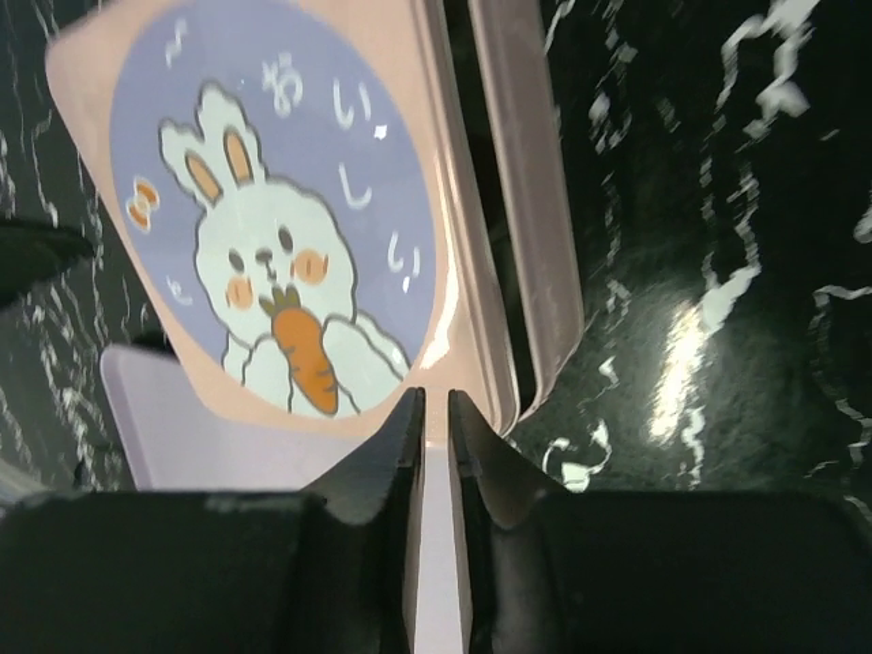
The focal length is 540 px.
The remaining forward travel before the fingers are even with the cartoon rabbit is 0.073 m.
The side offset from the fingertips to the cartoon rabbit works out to 0.063 m to the left.
